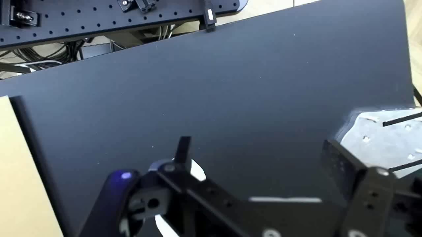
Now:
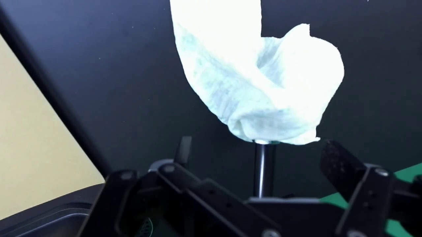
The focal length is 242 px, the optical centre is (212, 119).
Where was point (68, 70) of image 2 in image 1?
[79, 210]
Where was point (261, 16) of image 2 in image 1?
hidden
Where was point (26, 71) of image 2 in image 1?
[51, 209]
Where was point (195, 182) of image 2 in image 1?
on the gripper
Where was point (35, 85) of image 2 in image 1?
[55, 218]
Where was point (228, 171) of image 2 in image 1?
out of view
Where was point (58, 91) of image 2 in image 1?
[68, 222]
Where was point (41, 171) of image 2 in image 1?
out of view
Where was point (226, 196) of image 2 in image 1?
on the gripper
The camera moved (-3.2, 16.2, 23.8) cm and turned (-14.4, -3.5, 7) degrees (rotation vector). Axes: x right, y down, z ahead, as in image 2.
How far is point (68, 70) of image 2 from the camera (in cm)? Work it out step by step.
Same point in image 1: (79, 210)
Lens distortion: small
Corrected for the turn = (79, 210) rotated by (14.4, 3.5, -7) degrees = (113, 157)
Parallax in y = 157 - 70 = 87 px
Pixels from centre = 157 - 119 = 38 px
Depth = (focal length * move down - pixels from centre * move ahead) / parallax = (242 * 16.2 - 38 * 23.8) / 87 = (3920.4 - 904.4) / 87 = 3016 / 87 = 34.7 cm
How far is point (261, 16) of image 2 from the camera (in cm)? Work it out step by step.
Same point in image 1: hidden, so can't triangulate
Estimated depth ≈ 33.3 cm
